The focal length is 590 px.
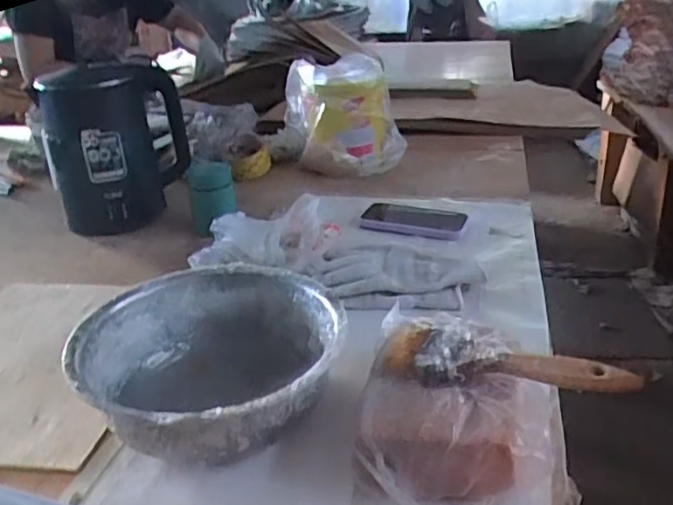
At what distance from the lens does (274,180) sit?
1095mm

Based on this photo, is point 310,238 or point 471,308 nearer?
point 471,308

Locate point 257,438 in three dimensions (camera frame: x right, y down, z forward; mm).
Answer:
(-57, 134, 429)

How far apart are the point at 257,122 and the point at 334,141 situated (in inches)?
12.41

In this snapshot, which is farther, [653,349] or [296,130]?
[653,349]

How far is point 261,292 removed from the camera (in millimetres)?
581

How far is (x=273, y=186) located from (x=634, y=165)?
59.37 inches

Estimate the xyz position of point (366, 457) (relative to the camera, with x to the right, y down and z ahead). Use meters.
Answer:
(0.021, 0.140, 0.407)

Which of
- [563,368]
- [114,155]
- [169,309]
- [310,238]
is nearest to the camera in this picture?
[563,368]

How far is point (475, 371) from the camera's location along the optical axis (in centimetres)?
42.6

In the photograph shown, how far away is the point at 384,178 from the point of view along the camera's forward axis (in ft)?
3.481

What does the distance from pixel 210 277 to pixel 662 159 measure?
6.039 ft

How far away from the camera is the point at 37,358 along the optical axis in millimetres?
584

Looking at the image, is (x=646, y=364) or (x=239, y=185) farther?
(x=646, y=364)

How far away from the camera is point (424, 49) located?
8.365ft

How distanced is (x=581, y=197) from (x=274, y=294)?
8.116 feet

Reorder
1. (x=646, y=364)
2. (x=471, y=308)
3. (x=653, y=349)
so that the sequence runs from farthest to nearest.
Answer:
(x=653, y=349) → (x=646, y=364) → (x=471, y=308)

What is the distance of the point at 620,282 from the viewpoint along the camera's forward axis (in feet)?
6.350

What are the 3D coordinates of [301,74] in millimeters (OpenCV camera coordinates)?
(-61, -316, 1054)

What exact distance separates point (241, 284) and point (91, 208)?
15.88 inches

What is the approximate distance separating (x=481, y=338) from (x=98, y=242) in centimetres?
60.7

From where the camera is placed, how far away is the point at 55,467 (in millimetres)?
458

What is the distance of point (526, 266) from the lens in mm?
732
